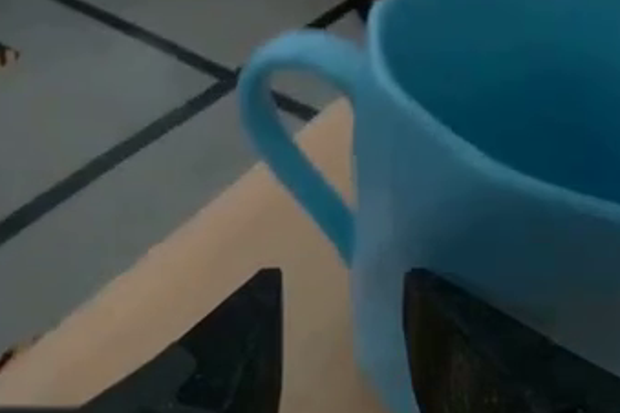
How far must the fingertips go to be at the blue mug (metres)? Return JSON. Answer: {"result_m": 0.09}
